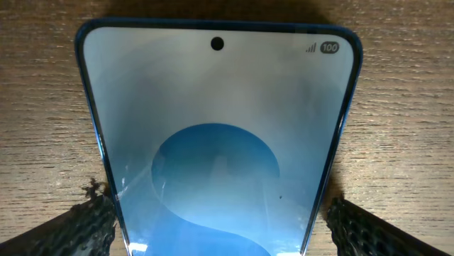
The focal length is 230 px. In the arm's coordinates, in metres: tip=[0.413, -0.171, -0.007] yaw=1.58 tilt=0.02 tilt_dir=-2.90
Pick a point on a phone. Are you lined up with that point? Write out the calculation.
Phone: pixel (216, 107)
Where the gripper would land: (225, 210)
Gap right in the picture: about -0.003 m
Gap up in the picture: about 0.048 m
Picture right, in the arm's axes = (cos(yaw), sin(yaw)) = (cos(1.58), sin(1.58)) = (-0.009, 1.000)
Picture up, in the arm's axes = (-sin(yaw), cos(yaw)) = (-1.000, -0.009)
Move = gap right * picture right + gap up * picture up = -0.003 * (-0.009, 1.000) + 0.048 * (-1.000, -0.009) = (-0.048, -0.003) m
Goal = tip + move = (0.413, -0.171) + (-0.048, -0.003) = (0.365, -0.174) m
Length of the move = sqrt((-0.048)^2 + (-0.003)^2) = 0.048 m
Lined up (within 0.02 m)? 0.048 >= 0.02, so no
